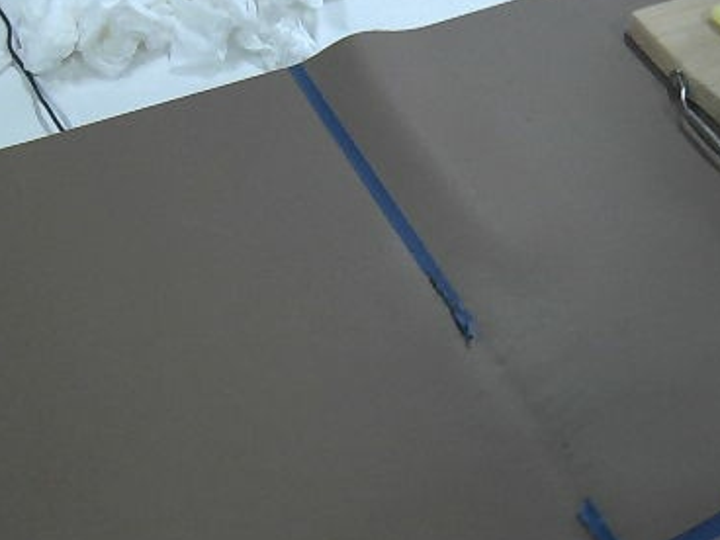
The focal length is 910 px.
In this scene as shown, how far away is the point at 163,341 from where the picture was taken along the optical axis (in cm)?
51.0

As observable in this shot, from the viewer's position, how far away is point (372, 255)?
22.08 inches

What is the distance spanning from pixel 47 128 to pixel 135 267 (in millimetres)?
272

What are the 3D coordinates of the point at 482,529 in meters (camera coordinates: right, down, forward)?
(0.060, 0.127, 0.438)

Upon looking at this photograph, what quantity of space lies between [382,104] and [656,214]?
20.8 cm

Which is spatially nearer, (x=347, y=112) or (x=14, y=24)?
(x=347, y=112)

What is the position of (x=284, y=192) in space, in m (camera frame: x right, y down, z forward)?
(-0.048, -0.050, 0.594)

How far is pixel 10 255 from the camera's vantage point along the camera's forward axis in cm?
54.7

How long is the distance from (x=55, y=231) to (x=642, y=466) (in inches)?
14.40

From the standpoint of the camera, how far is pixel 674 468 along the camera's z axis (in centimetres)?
46.5

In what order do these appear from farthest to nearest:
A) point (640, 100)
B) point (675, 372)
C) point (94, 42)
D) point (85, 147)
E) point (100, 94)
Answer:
point (94, 42) → point (100, 94) → point (640, 100) → point (85, 147) → point (675, 372)

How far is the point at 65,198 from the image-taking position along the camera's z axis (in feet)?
1.91

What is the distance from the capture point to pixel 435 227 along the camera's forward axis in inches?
22.85

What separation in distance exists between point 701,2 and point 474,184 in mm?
249

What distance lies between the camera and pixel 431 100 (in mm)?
663

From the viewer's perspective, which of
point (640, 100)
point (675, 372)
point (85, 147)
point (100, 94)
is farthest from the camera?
point (100, 94)

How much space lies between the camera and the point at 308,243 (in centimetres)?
56.6

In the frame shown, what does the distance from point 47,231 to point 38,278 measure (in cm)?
3.8

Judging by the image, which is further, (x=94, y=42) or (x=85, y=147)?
(x=94, y=42)

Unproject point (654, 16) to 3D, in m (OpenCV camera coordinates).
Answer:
(0.222, -0.192, 0.680)

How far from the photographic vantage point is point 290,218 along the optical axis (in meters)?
0.58

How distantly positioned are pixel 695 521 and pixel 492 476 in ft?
0.35
